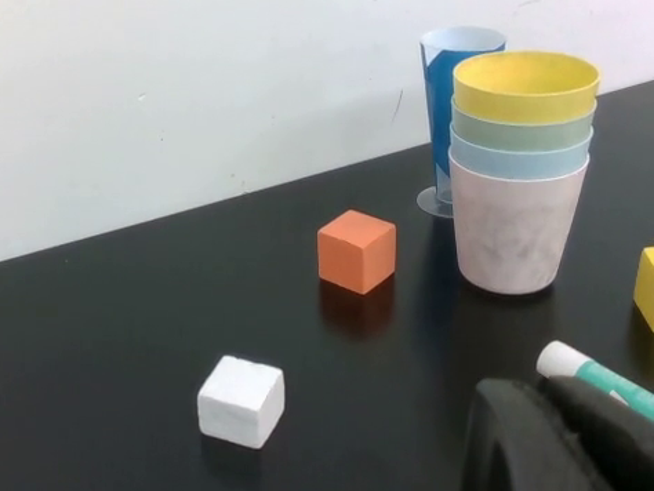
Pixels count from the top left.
* **the white cube width, estimated:** 4.6 cm
